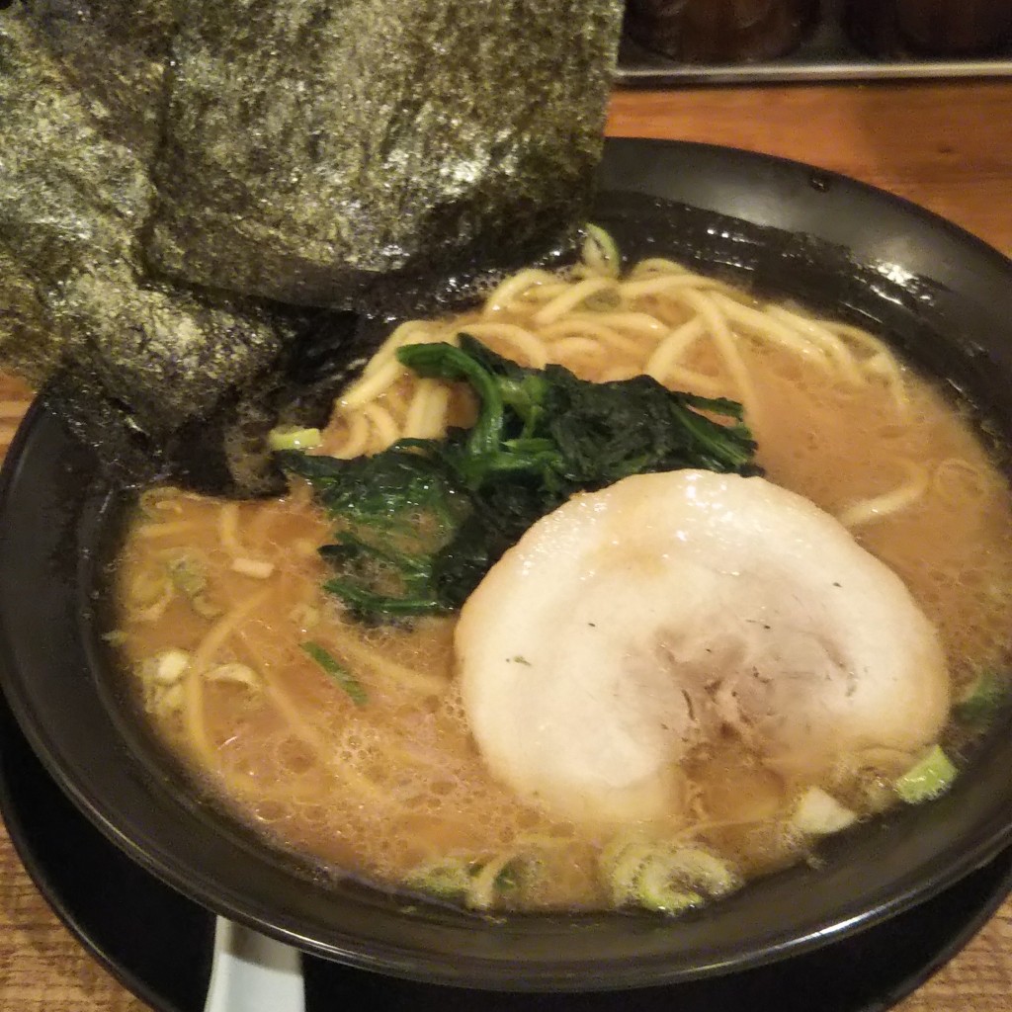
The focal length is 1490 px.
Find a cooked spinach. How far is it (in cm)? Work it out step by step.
Position in the image: (499, 471)
Edges: (321, 548), (738, 403)
Size in pixels = sqrt((738 - 321)^2 + (548 - 403)^2) = 441 px
Physical size ≈ 9.0 cm
Depth = focal length * physical size / size in pixels = 1490 * 9.0 / 441 = 30.4 cm
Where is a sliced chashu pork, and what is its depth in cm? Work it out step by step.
Position in the image: (686, 644)
Edges: (460, 665), (925, 621)
Size in pixels = sqrt((925 - 460)^2 + (665 - 621)^2) = 467 px
Physical size ≈ 8.5 cm
Depth = focal length * physical size / size in pixels = 1490 * 8.5 / 467 = 27.1 cm
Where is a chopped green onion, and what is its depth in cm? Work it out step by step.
Position in the image: (666, 876)
Edges: (603, 871), (739, 882)
Size in pixels = sqrt((739 - 603)^2 + (882 - 871)^2) = 136 px
Physical size ≈ 2.2 cm
Depth = focal length * physical size / size in pixels = 1490 * 2.2 / 136 = 24.1 cm
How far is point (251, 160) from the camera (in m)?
0.287
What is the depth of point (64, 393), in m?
0.289
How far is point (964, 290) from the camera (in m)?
0.317
